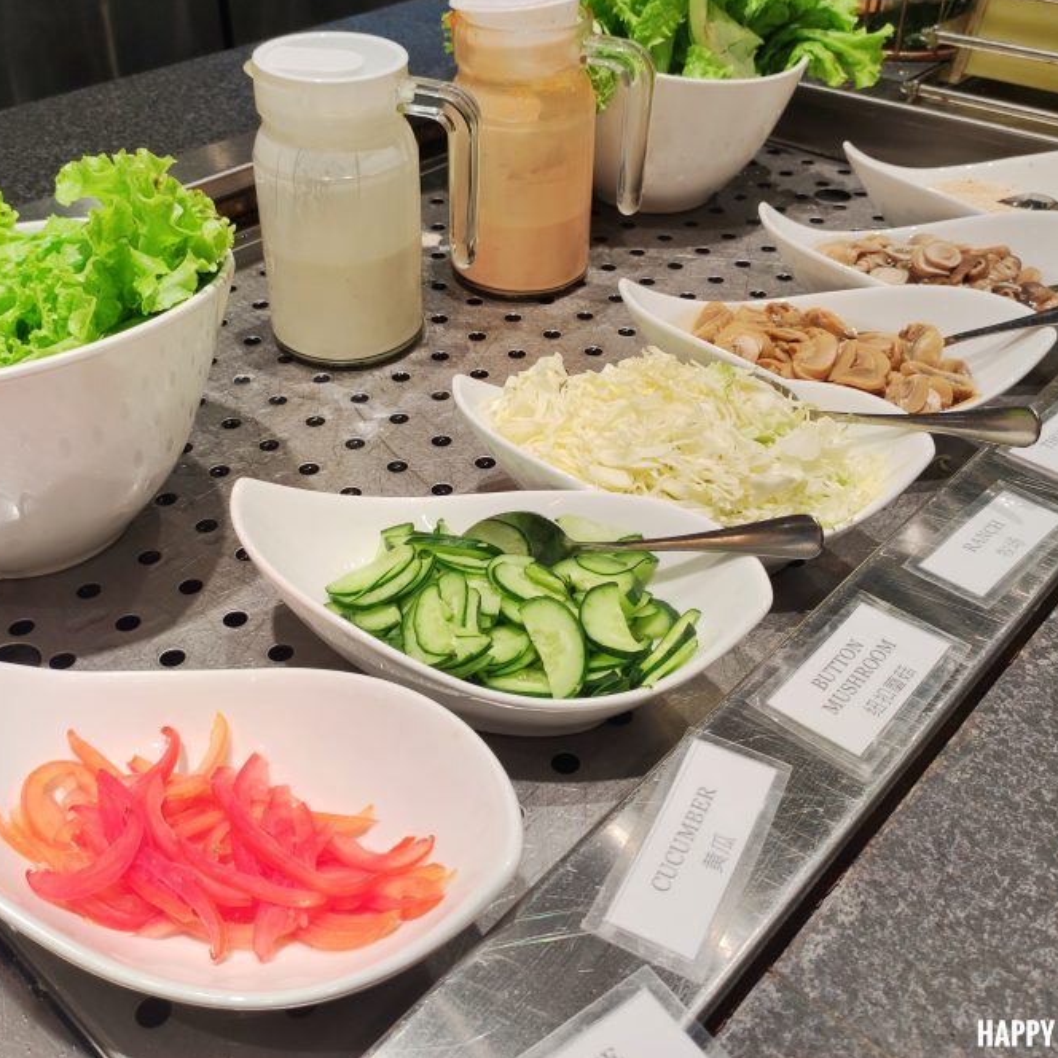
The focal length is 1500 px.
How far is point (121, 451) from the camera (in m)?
0.762
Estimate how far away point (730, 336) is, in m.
0.937
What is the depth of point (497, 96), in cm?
102.2
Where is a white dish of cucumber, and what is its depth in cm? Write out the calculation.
Pixel: (499, 596)
Edge pixels: (244, 547), (749, 631)
Span in the image = √((749 − 244)² + (631 − 547)²) = 512 px
Real span ≈ 24.3 cm
Distance from the camera = focal length × real span / span in the image = 1500 × 24.3 / 512 = 71.2 cm
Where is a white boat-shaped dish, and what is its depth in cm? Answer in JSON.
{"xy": [270, 714], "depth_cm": 68.5}
